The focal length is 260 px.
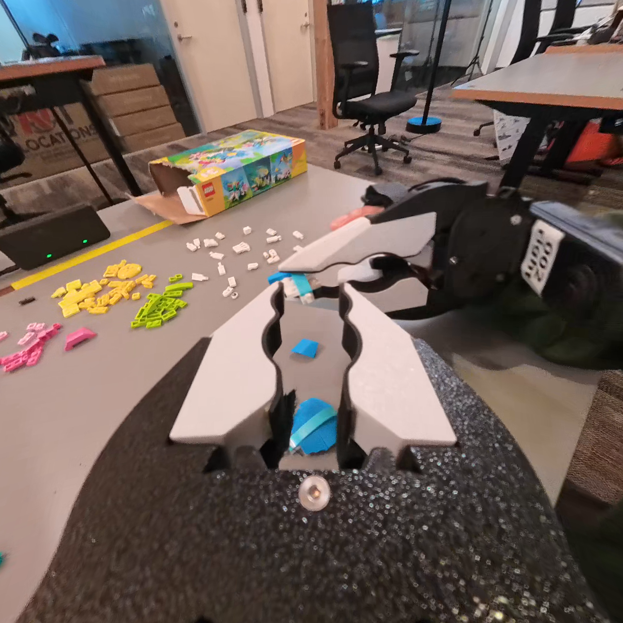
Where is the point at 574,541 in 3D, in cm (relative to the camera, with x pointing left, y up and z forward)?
(-19.1, -16.6, 18.9)

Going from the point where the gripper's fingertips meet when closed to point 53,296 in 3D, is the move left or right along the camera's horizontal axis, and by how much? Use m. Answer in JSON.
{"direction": "left", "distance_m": 0.345}

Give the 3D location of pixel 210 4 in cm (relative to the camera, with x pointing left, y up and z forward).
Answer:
(114.4, 347.3, 295.9)

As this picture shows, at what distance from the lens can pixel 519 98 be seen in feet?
3.466

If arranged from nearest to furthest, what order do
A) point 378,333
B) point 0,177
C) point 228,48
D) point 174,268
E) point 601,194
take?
point 378,333 < point 174,268 < point 0,177 < point 601,194 < point 228,48

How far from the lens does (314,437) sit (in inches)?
7.81

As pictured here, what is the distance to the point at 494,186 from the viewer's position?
194.8 cm

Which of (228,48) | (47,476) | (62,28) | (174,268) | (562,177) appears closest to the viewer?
(47,476)

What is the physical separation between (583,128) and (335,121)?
237.6 centimetres

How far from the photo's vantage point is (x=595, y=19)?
13.105ft

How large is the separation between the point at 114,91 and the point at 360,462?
163.30 inches

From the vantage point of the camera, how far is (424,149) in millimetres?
2556

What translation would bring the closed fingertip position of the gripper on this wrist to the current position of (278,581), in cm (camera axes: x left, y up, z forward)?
(0.5, -5.6, -11.2)

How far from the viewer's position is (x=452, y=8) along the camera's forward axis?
4.488 m

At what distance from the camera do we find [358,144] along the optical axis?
2.355 meters

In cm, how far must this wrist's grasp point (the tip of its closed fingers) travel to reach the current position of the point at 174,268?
30.3

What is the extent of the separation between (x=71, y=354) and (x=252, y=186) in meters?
0.394

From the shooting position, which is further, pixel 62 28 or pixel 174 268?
pixel 62 28

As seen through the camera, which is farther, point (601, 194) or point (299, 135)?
point (299, 135)

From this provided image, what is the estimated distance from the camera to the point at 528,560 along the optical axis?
0.144 ft

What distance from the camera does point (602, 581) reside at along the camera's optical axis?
162 millimetres

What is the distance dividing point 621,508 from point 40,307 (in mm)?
600

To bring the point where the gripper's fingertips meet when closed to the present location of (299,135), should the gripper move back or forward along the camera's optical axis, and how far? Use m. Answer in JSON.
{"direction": "forward", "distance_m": 3.024}

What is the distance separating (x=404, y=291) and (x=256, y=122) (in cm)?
464.1

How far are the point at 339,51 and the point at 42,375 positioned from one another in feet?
8.767

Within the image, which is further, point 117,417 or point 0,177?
point 0,177

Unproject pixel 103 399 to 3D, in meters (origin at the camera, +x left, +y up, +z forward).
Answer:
(0.195, -0.083, 0.245)
